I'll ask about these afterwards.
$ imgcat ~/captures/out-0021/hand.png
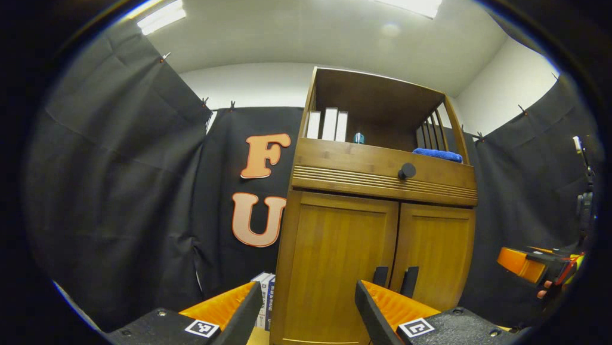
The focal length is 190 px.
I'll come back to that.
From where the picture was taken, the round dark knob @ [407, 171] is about 40.7 cm away.
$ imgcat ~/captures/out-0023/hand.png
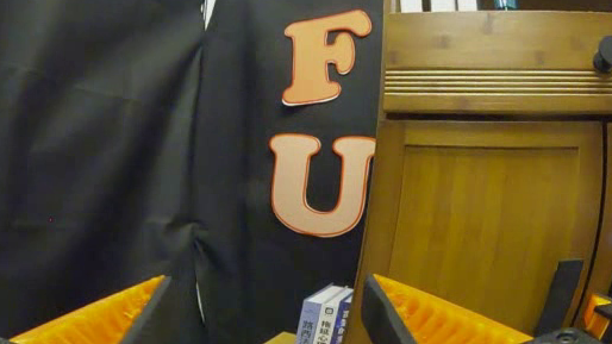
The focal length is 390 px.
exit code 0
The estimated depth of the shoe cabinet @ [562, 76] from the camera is 35.6 cm.
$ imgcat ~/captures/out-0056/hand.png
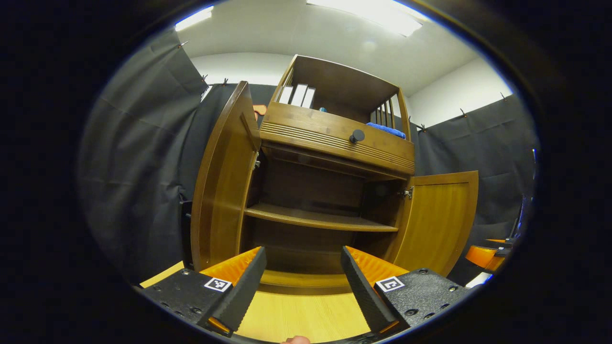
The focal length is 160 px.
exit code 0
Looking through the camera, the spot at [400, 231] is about 43.3 cm away.
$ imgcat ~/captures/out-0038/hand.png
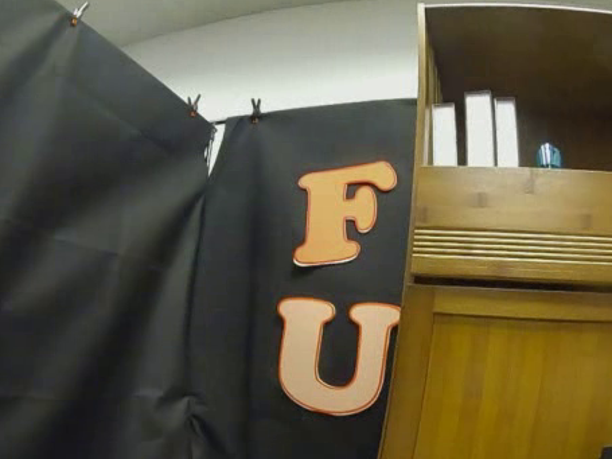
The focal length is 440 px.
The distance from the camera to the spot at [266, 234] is 114.5 cm.
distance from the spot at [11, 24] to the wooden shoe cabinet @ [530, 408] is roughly 124.3 cm
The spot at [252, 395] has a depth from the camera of 102.9 cm.
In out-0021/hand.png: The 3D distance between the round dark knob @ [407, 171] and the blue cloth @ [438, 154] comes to 19.3 cm.
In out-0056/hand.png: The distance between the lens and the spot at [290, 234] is 75.9 cm.
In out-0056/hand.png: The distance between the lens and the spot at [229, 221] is 26.9 cm.
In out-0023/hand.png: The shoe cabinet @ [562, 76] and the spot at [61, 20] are 98.5 cm apart.
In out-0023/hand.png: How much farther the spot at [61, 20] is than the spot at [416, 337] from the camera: 58.0 cm.
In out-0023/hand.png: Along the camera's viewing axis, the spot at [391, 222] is 42.4 cm out.
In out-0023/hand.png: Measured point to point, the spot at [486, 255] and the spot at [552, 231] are 8.2 cm apart.
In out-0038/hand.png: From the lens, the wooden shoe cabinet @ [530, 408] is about 34.5 cm away.
